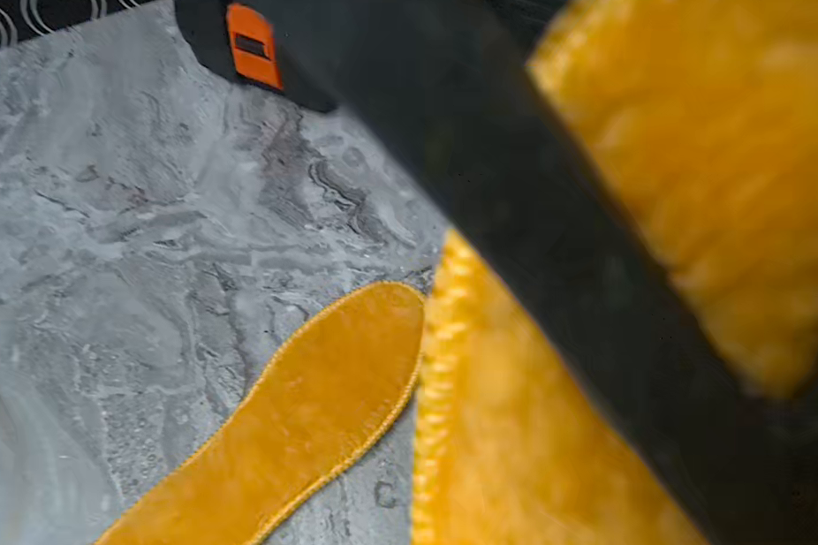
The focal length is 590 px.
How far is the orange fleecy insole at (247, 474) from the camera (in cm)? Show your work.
True size ≈ 5.6 cm
Endpoints: (211, 438), (287, 514)
Apparent size = √((287 − 211)² + (514 − 438)²) = 107 px
Distance = focal length × true size ÷ apparent size = 590 × 5.6 ÷ 107 = 30.9 cm
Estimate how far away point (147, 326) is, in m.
0.352
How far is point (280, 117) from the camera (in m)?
0.453
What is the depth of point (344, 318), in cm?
35.1
